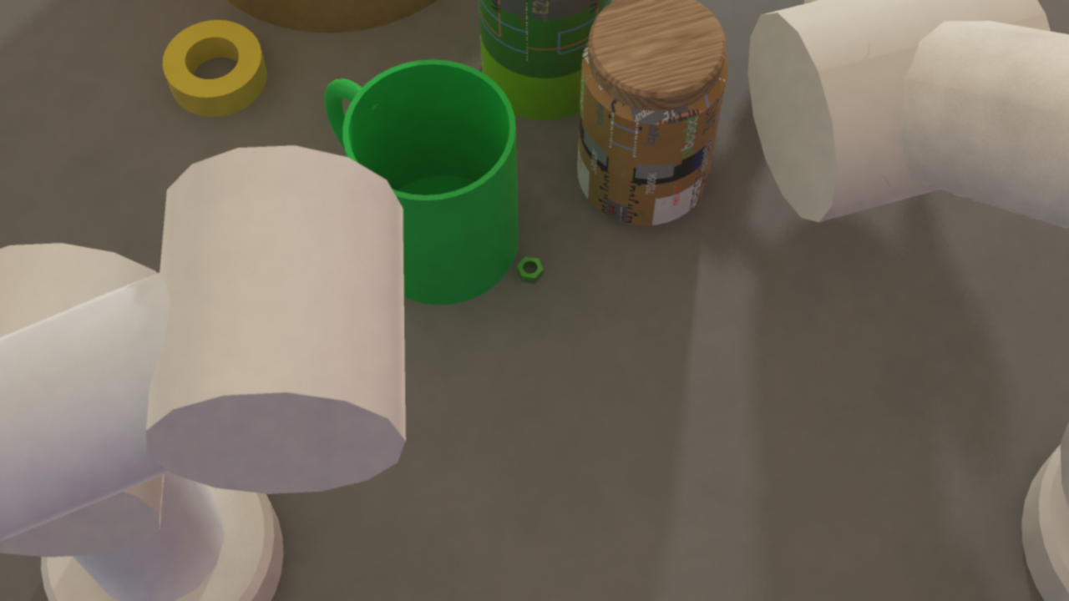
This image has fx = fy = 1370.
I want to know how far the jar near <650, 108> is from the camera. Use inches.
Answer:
26.9 inches.
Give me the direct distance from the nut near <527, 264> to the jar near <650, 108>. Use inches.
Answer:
5.0 inches.
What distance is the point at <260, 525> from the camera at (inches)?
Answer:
25.9 inches.
